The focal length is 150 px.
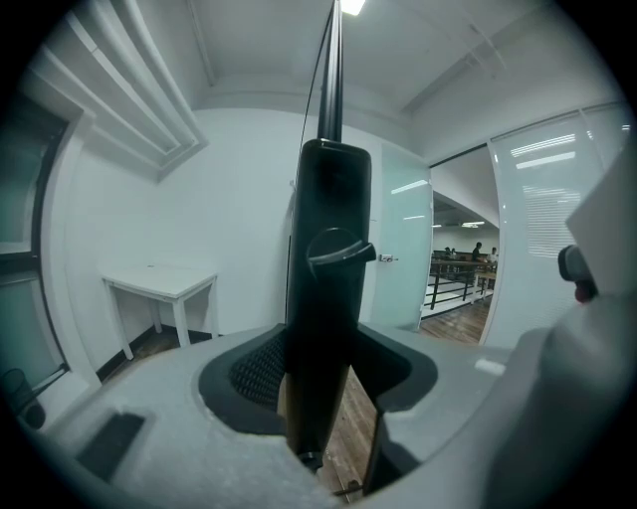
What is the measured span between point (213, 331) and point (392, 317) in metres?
2.034

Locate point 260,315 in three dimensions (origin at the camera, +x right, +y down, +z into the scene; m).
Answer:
(-0.577, 0.629, 1.370)

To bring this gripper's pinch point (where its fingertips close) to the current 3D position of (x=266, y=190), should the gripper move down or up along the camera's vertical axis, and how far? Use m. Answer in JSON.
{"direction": "up", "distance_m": 0.636}

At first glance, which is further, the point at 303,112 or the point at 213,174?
the point at 303,112

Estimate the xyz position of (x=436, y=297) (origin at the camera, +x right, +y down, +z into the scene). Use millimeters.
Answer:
(2327, 900, 2460)

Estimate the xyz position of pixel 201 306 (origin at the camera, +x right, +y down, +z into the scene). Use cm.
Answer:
(-116.1, 54.2, 122.5)

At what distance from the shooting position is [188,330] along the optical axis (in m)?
1.203

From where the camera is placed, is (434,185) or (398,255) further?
(434,185)

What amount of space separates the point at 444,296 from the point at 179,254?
4291mm

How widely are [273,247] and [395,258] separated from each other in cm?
132.3

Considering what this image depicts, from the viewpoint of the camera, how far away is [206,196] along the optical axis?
3.888 ft

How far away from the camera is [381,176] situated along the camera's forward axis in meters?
1.528

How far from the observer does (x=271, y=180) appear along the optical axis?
1309 mm

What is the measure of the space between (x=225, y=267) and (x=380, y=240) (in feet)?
5.248

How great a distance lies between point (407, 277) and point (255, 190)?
1942 mm

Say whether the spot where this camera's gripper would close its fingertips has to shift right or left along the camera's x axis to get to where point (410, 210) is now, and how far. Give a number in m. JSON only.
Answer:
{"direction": "right", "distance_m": 1.112}

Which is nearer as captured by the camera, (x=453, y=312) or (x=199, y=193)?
(x=199, y=193)

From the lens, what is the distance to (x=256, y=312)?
4.463ft

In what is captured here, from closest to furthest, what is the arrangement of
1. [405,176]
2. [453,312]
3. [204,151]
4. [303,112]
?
[204,151] → [303,112] → [405,176] → [453,312]

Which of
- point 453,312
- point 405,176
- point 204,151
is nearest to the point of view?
point 204,151

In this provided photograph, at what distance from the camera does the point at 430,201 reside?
5.596ft

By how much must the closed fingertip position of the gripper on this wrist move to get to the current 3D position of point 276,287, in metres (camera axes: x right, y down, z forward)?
(-0.413, 0.287, 1.278)

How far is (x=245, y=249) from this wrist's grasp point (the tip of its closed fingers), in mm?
1379

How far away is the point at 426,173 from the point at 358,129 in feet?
3.615

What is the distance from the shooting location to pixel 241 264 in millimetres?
1305

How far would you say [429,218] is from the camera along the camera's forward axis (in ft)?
5.611

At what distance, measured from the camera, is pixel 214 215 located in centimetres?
121.9
